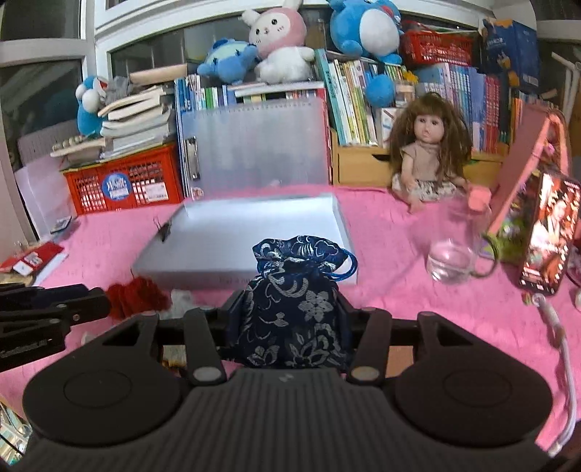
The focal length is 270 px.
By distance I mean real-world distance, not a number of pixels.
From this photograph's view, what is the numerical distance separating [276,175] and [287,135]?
0.094 m

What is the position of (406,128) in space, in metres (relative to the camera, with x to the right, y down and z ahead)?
(0.253, -0.219, 0.506)

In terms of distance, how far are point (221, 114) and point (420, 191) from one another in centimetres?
45.5

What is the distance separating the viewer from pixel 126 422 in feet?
0.116

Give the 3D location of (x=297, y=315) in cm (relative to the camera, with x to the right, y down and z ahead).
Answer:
(0.5, 3.7, 11.7)

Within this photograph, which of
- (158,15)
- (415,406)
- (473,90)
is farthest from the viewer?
(158,15)

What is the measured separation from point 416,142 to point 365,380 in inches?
22.25

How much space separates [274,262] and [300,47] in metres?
0.621

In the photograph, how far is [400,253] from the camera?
0.375m

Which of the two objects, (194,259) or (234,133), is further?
(234,133)

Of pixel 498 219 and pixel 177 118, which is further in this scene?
pixel 177 118

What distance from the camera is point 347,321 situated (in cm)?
9.7

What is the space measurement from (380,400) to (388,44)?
73.7cm

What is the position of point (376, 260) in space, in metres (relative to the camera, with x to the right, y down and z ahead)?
(0.126, 0.040, 0.368)

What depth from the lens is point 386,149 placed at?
58.6 centimetres

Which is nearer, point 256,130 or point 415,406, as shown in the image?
point 415,406

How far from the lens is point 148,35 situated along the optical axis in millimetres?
609

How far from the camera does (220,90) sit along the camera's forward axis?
551 mm

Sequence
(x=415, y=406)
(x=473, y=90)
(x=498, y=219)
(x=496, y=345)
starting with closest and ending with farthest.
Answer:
1. (x=415, y=406)
2. (x=496, y=345)
3. (x=498, y=219)
4. (x=473, y=90)

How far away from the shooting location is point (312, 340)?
10.9 cm

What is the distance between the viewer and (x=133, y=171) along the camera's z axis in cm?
59.1

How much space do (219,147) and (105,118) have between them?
1.051 ft

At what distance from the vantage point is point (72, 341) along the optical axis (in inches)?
9.62
